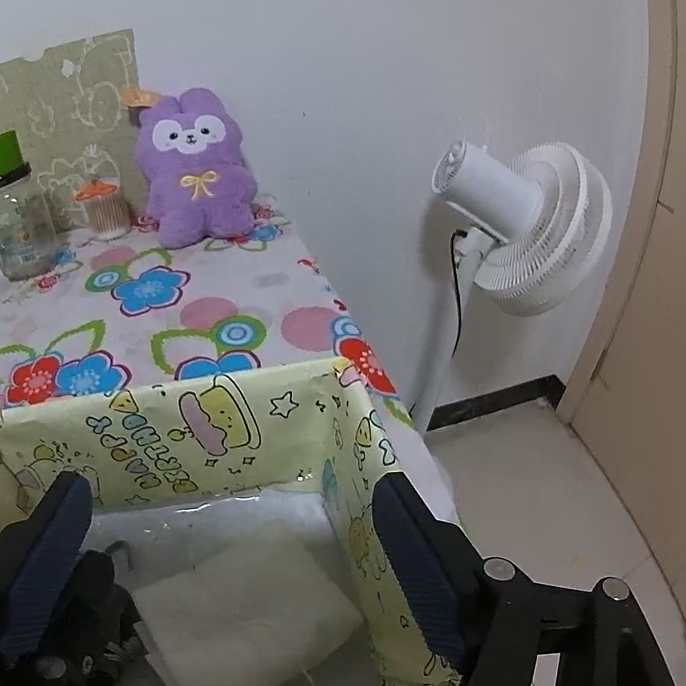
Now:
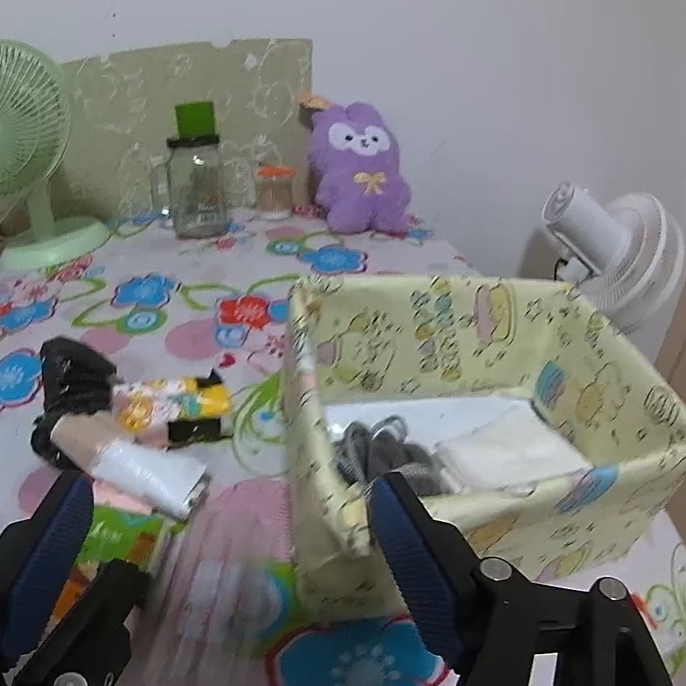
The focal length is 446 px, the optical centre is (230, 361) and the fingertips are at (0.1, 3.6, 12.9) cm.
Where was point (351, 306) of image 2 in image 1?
[24, 439]
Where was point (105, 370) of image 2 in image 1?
out of view
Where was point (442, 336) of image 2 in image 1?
[151, 453]
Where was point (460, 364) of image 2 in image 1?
[191, 477]
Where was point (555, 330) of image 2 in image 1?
[330, 422]
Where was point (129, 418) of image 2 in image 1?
out of view
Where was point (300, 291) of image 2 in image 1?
out of view
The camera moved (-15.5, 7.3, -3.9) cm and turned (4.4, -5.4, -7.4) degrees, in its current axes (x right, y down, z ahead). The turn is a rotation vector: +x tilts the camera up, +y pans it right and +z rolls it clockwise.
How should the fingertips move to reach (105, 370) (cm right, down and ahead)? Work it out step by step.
Match in image 1: out of view, so can't triangulate
Estimated depth ≈ 31.2 cm
Right of the camera ≈ -9.0 cm
Down from the camera ≈ 0.7 cm
Offset = (right, down, depth) − fingertips = (-9.0, 0.7, 31.2) − (0.1, 3.6, 12.9) = (-9.1, -2.9, 18.3) cm
Is that point where the fingertips would close? no
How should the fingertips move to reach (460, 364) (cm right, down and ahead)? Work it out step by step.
Match in image 1: (191, 477)
Lens distortion: too large to triangulate
Estimated depth ≈ 25.9 cm
Right of the camera ≈ 14.8 cm
Down from the camera ≈ 0.2 cm
Offset = (right, down, depth) − fingertips = (14.8, 0.2, 25.9) − (0.1, 3.6, 12.9) = (14.7, -3.4, 13.0) cm
Is that point where the fingertips would close? no
